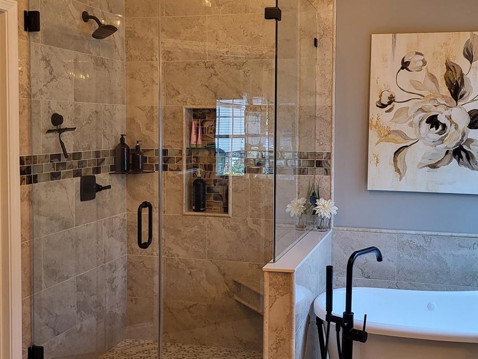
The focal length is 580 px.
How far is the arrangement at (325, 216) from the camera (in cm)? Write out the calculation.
Endpoints: (322, 198), (322, 230)
Real size: about 19.4 cm
Size in pixels = 230 - 198 = 32 px
Depth = focal length * real size / size in pixels = 580 * 19.4 / 32 = 351.6 cm
